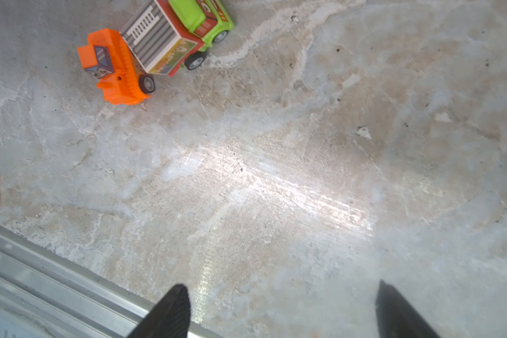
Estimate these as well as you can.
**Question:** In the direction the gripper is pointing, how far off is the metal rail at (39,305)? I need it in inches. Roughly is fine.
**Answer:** 5 inches

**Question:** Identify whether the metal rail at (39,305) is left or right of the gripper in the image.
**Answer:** left

